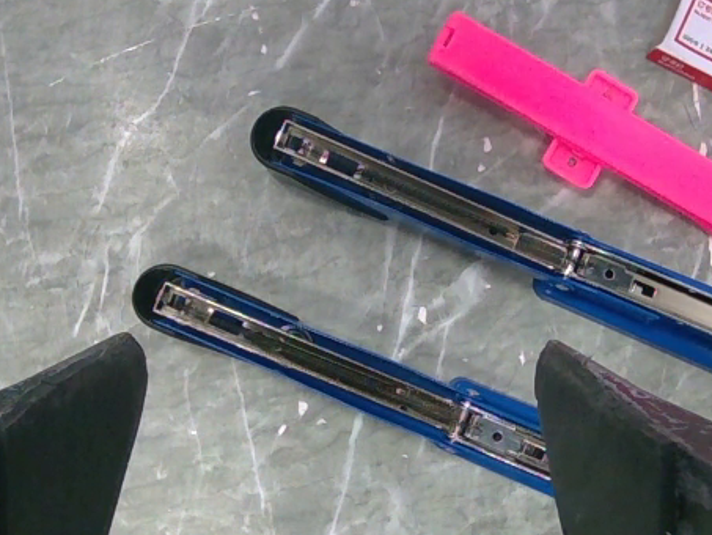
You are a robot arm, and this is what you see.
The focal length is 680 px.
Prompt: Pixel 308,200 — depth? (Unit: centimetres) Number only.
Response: 31

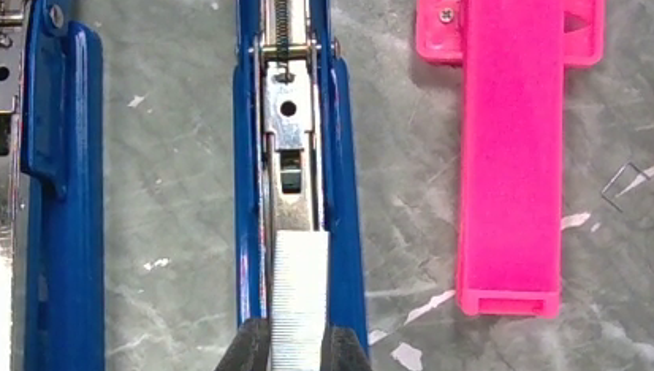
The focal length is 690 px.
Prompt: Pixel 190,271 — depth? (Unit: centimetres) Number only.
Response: 19

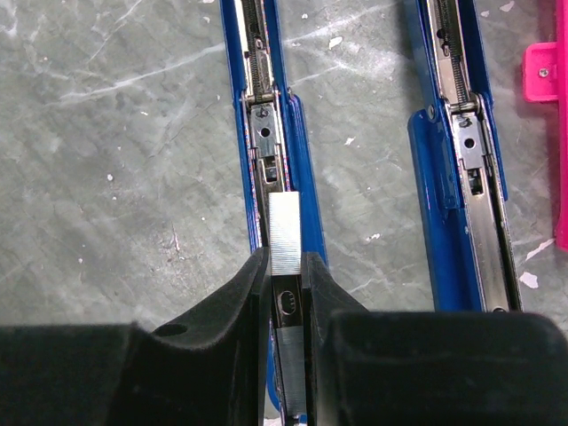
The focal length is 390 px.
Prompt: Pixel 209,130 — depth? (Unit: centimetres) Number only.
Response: 19

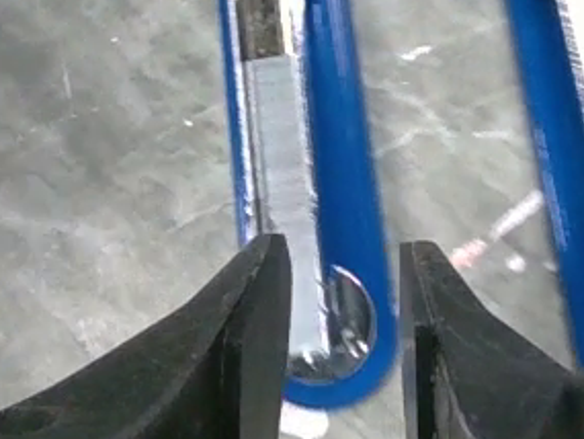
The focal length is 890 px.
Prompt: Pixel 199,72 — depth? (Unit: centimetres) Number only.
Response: 24

